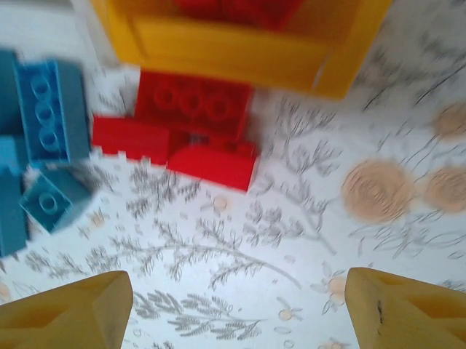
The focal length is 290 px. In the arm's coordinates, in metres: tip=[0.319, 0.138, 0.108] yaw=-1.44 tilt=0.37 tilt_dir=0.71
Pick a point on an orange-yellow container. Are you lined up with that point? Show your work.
Orange-yellow container: pixel (316, 57)
Spot straight below the gripper: (266, 210)
Error right in the picture ≈ 0.027 m
Error up in the picture ≈ 0.082 m
Picture right, in the arm's axes = (cos(yaw), sin(yaw)) = (cos(-1.44), sin(-1.44)) = (0.130, -0.991)
Picture up, in the arm's axes = (-sin(yaw), cos(yaw)) = (0.991, 0.130)
Move = error right × picture right + error up × picture up = 0.027 × (0.130, -0.991) + 0.082 × (0.991, 0.130) = (0.085, -0.016) m
Target = tip + move = (0.319, 0.138) + (0.085, -0.016) = (0.404, 0.122) m
Distance to move = √(0.085² + (-0.016)²) = 0.086 m
Lined up (within 0.02 m)? 0.086 ≥ 0.02, so no
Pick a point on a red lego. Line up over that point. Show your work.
Red lego: pixel (194, 105)
Spot straight below the gripper: (266, 210)
Error right in the picture ≈ -0.039 m
Error up in the picture ≈ 0.067 m
Picture right, in the arm's axes = (cos(yaw), sin(yaw)) = (cos(-1.44), sin(-1.44)) = (0.130, -0.991)
Picture up, in the arm's axes = (-sin(yaw), cos(yaw)) = (0.991, 0.130)
Move = error right × picture right + error up × picture up = -0.039 × (0.130, -0.991) + 0.067 × (0.991, 0.130) = (0.061, 0.047) m
Target = tip + move = (0.319, 0.138) + (0.061, 0.047) = (0.380, 0.185) m
Distance to move = √(0.061² + 0.047²) = 0.077 m
Lined up already (within 0.02 m)? 0.077 ≥ 0.02, so no
